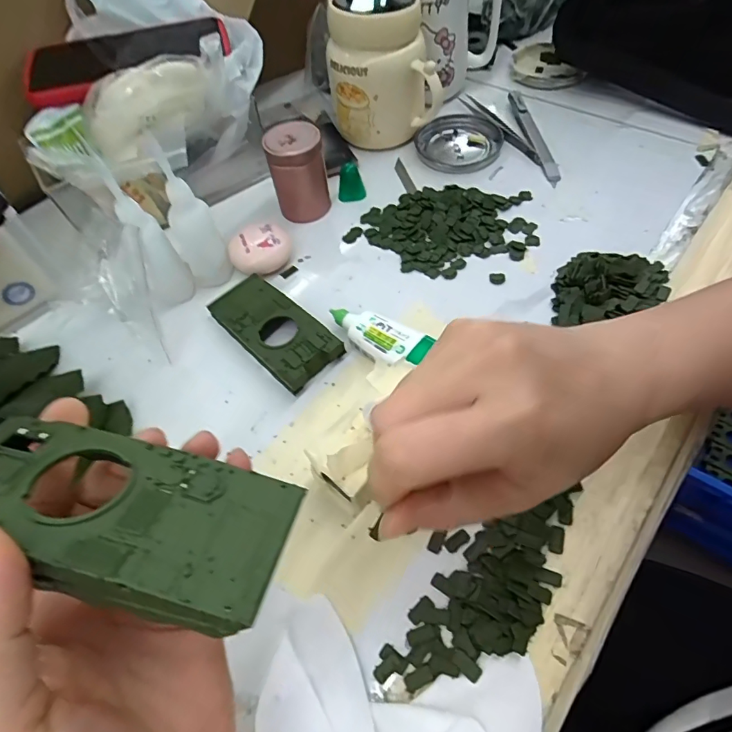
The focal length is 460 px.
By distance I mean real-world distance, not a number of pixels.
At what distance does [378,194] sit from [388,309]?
130mm

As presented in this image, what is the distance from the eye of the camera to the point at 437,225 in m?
0.373

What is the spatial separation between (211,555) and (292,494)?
3.1 centimetres

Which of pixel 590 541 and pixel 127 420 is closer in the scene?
pixel 590 541

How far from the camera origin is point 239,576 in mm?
125

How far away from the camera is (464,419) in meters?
0.147

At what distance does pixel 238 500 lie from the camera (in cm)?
14.3

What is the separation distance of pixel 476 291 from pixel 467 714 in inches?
9.91

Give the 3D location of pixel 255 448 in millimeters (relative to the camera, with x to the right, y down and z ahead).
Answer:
(-69, 52, 289)

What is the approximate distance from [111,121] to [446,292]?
0.271m

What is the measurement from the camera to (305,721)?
0.677 feet

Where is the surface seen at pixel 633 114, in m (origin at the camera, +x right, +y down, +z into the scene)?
(0.253, -0.237, 0.437)

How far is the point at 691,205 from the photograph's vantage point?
36.9 cm

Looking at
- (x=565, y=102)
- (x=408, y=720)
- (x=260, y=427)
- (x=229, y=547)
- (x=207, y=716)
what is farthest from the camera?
(x=565, y=102)

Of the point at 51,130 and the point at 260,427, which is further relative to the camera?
the point at 51,130

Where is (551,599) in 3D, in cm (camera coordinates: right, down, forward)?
(9.3, 11.7, 23.2)

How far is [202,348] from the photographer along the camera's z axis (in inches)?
13.05

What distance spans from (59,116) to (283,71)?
0.839 ft

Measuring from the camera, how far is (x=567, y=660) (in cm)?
21.8

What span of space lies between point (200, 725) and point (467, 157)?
444 millimetres

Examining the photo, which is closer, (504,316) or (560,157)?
(504,316)

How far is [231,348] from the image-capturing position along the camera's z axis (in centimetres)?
33.0

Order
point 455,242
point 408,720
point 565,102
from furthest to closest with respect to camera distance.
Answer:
1. point 565,102
2. point 455,242
3. point 408,720
